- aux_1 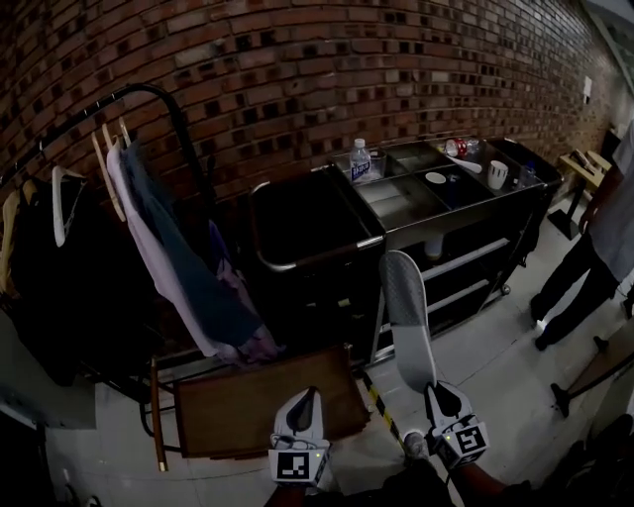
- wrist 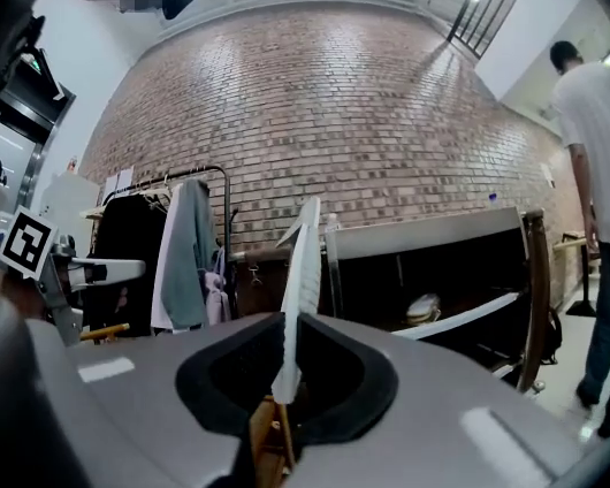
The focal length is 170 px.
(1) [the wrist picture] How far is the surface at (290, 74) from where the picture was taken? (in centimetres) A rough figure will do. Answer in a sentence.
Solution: I'd estimate 107 cm.
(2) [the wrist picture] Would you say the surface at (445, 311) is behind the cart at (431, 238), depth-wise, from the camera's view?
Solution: yes
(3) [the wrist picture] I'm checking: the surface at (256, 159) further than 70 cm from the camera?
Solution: yes
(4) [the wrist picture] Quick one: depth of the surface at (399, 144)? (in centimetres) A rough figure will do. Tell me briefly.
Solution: About 98 cm from the camera.
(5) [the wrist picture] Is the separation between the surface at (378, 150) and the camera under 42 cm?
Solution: no
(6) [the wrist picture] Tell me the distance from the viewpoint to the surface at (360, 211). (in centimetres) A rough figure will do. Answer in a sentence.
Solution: I'd say 93 cm.
